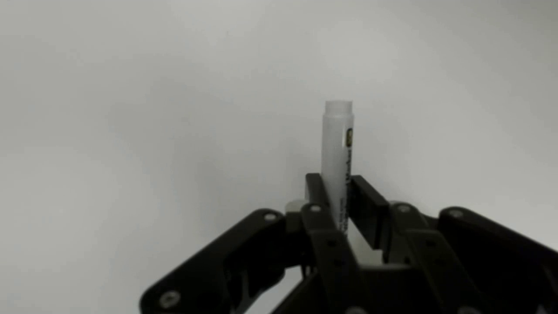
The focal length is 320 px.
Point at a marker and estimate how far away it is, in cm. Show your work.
Location: (337, 144)
Opposite edges: (320, 166), (350, 167)
Span in pixels = sqrt((350 - 320)^2 + (167 - 166)^2) = 30 px
Physical span: about 1.5 cm
Distance from the camera = focal length * physical span / span in pixels = 320 * 1.5 / 30 = 16.0 cm
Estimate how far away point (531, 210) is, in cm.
30.2
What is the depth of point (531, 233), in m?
0.304
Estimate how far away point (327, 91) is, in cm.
31.5
